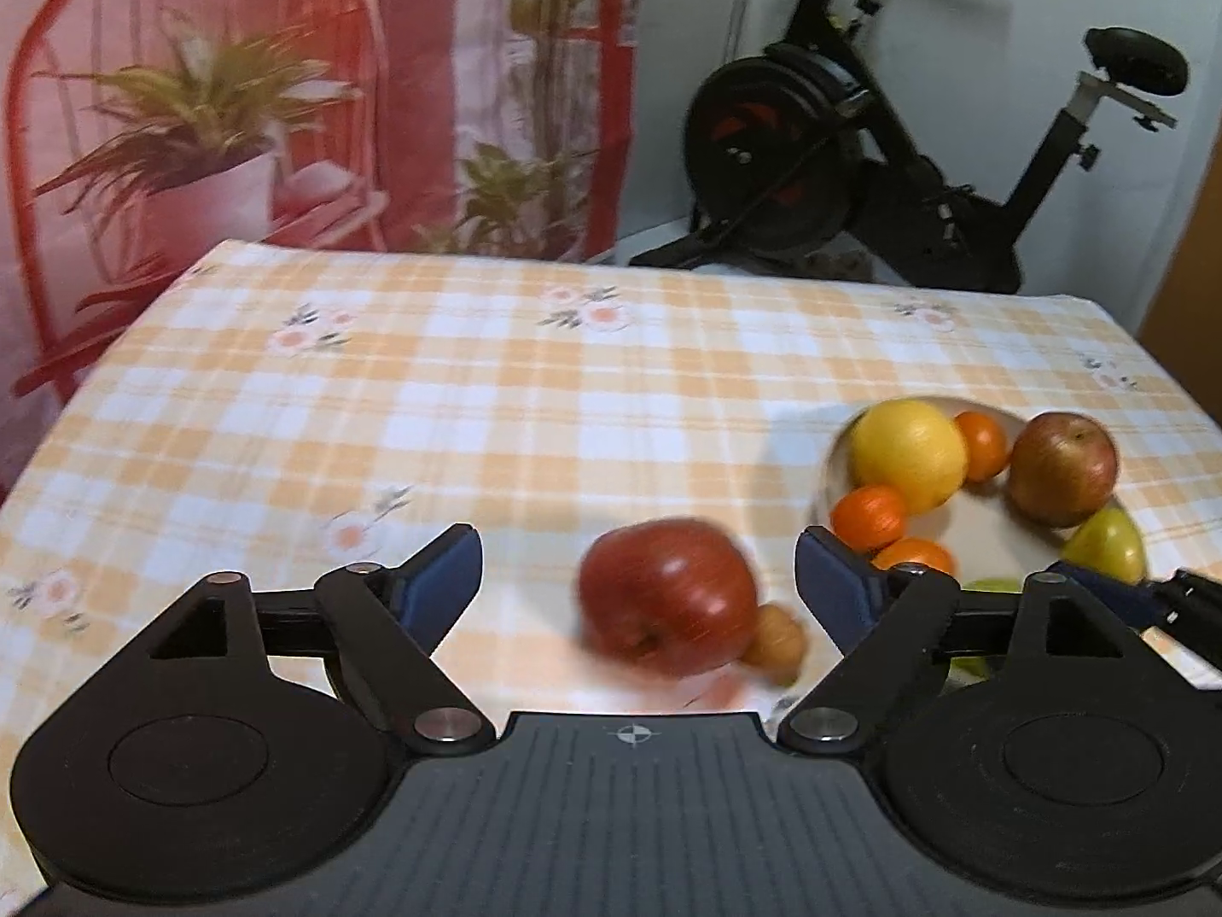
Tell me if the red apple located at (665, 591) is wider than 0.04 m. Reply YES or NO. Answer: YES.
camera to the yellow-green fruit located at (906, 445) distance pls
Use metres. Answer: 0.274 m.
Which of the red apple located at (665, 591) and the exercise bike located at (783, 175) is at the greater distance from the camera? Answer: The exercise bike.
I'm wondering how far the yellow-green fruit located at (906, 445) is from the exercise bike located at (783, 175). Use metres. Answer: 1.161 m.
